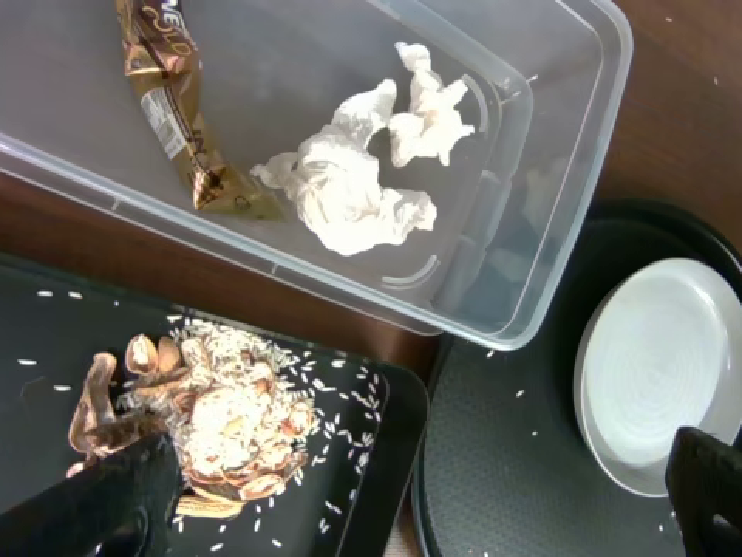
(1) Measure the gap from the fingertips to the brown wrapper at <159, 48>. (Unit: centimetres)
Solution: approximately 23.4 cm
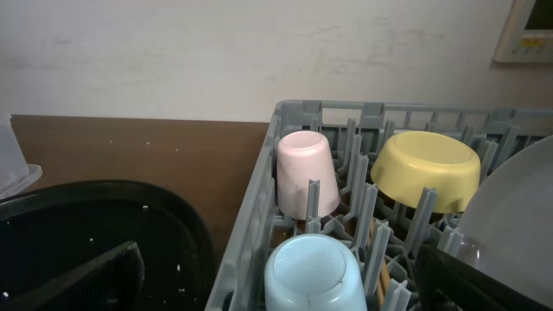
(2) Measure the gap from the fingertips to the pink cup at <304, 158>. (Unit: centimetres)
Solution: approximately 20.7 cm
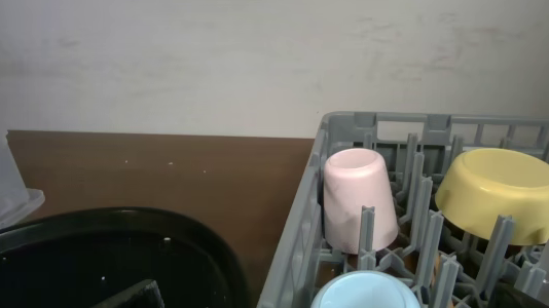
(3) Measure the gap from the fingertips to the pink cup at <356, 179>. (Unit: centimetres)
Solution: approximately 20.7 cm
